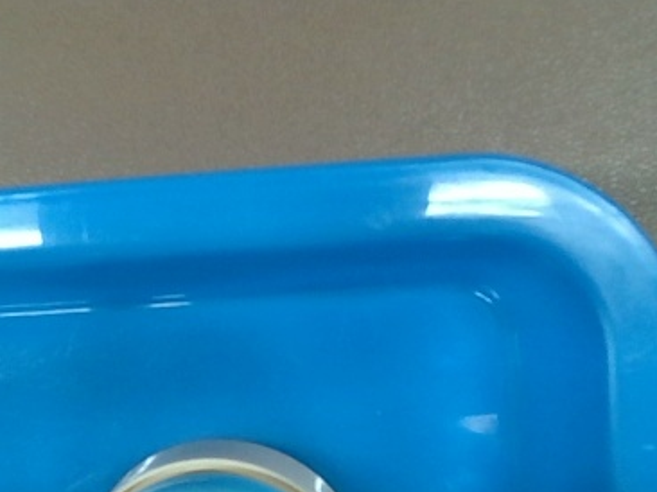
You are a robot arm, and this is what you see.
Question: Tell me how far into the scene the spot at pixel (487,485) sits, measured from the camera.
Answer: 14.9 centimeters

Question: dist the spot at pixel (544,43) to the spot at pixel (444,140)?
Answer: 2.9 centimeters

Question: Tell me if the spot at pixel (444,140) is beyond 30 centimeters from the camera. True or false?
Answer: False

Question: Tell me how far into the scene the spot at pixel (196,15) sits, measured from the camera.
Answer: 15.5 centimeters

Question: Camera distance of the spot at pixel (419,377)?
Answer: 15.0 centimeters

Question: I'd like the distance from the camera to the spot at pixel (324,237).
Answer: 12.2 centimeters

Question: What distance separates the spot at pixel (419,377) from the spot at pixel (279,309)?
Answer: 3.4 centimeters

